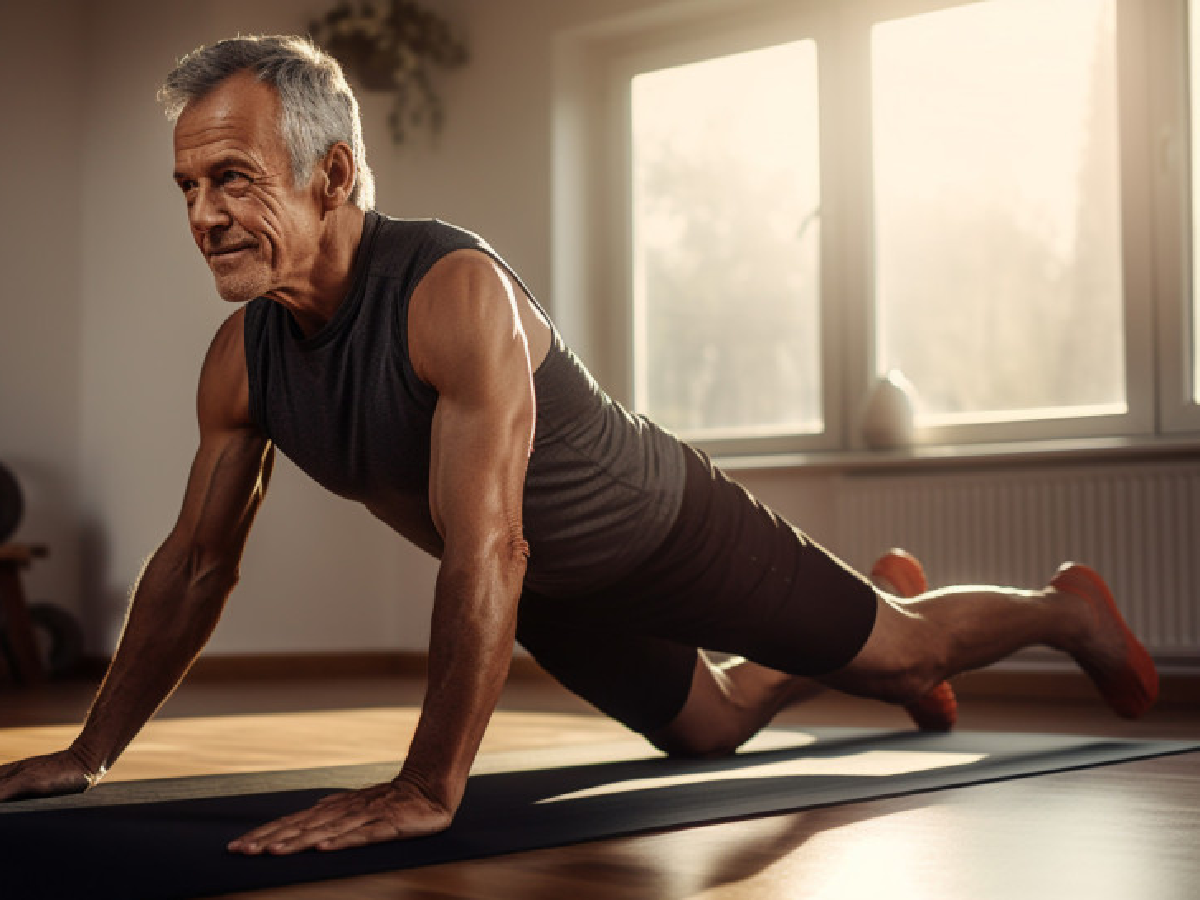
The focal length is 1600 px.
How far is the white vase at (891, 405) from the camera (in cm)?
398.6
